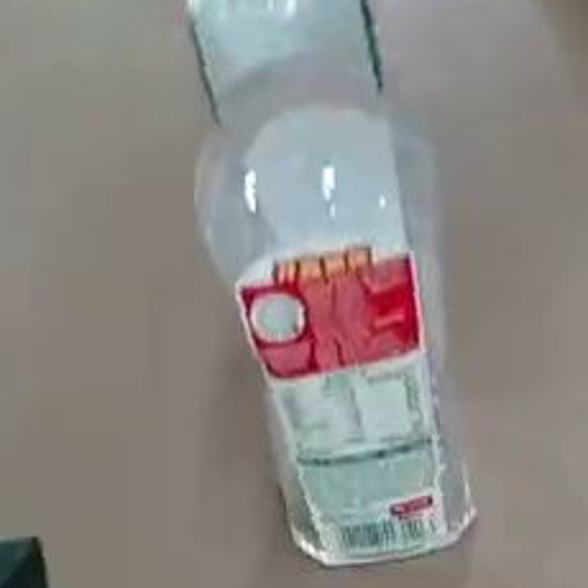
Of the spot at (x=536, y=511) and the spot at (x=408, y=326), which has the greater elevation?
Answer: The spot at (x=408, y=326).
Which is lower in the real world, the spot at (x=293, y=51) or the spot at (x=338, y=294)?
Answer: The spot at (x=338, y=294).
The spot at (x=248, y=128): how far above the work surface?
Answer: 14.9 cm.
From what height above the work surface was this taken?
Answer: 25.5 cm.
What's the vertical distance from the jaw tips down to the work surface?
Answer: 12.4 cm.
